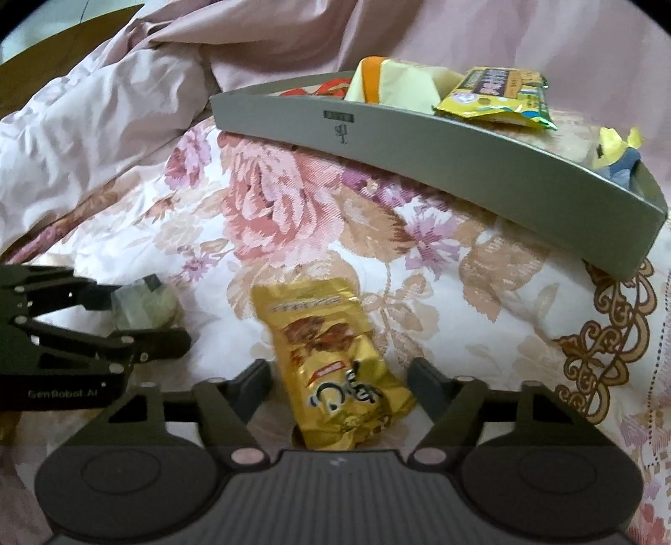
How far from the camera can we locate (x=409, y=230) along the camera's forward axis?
0.171 m

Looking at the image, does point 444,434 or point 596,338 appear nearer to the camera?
point 444,434

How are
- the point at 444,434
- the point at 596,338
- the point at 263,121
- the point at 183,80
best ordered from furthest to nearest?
the point at 183,80 > the point at 263,121 > the point at 596,338 > the point at 444,434

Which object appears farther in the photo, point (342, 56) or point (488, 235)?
point (342, 56)

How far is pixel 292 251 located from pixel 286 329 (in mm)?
87

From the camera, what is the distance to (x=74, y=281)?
0.480 feet

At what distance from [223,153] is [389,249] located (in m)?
0.210

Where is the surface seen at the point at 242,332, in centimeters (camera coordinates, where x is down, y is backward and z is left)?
(2.5, -17.5, 5.7)

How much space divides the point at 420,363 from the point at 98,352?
144mm

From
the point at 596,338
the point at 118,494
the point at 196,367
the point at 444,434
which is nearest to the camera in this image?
the point at 118,494

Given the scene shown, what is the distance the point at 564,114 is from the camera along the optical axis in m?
0.107

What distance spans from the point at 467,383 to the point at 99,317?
0.250m

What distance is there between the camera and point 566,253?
0.387 ft

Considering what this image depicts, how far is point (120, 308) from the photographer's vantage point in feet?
0.526

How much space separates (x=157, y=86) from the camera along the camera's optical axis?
12.15 inches

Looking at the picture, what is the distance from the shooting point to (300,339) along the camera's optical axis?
0.445 feet

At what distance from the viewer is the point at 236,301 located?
0.191 meters

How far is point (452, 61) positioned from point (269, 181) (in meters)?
0.347

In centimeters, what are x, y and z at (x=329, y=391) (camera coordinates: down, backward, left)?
(4.0, -12.0, 0.4)

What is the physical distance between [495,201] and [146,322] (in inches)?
7.66

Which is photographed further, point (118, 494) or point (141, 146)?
point (141, 146)

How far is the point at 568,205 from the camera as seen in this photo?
93mm

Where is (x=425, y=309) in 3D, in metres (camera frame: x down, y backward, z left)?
(0.010, -0.171, -0.048)
